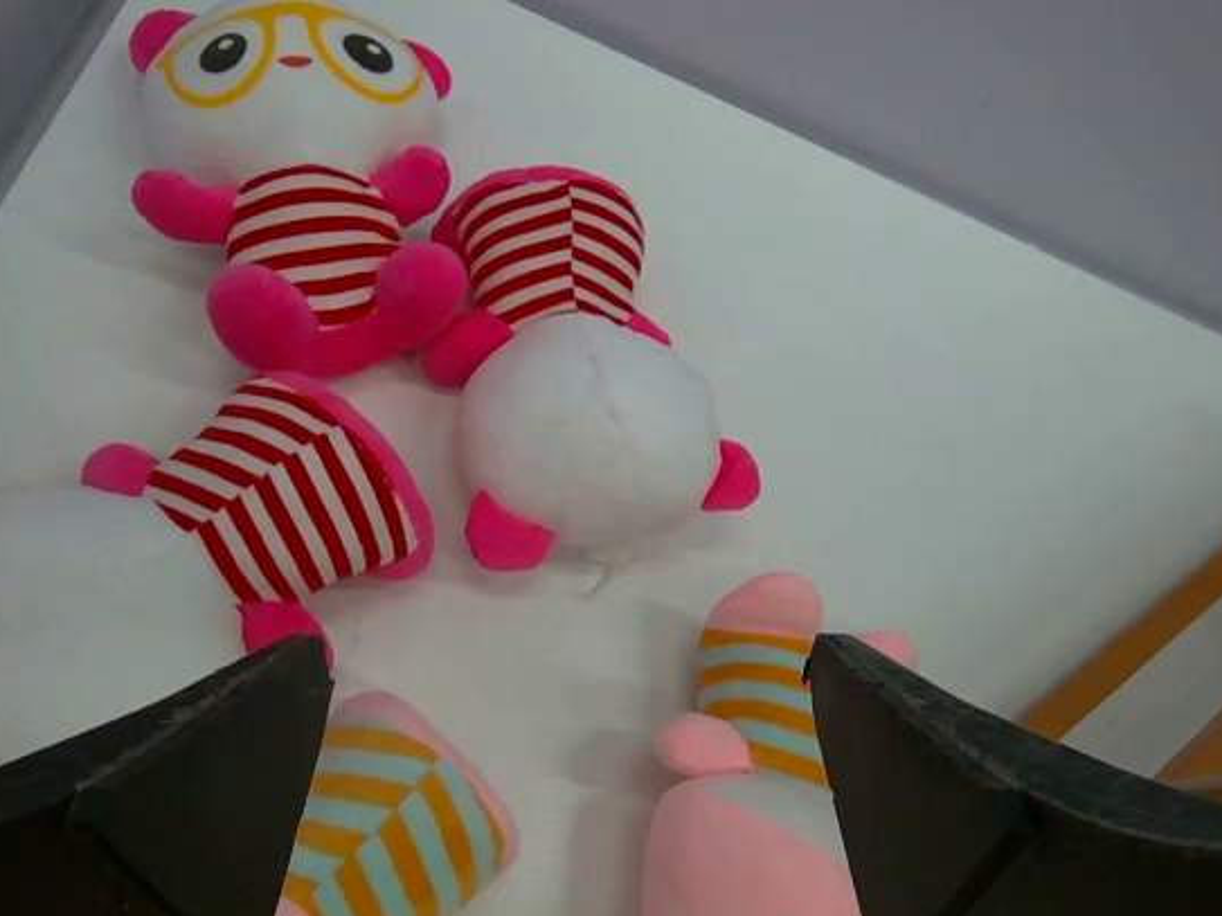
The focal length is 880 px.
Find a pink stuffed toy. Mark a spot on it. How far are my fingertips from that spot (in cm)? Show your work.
Where the fingertips would meet: pixel (568, 648), depth: about 14.9 cm
Pink stuffed toy: pixel (289, 111), depth: about 37.0 cm
Ahead = object depth - fingertip depth = 37.0 - 14.9 = 22.1 cm
Right of the fingertips: about -12.7 cm
Down from the fingertips: about -20.3 cm
Distance = sqrt(ahead^2 + right^2 + down^2) = sqrt(22.1^2 + (-12.7)^2 + (-20.3)^2) = 32.6 cm
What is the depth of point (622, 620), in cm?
42.8
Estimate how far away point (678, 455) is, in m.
0.381
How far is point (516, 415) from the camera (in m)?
0.373
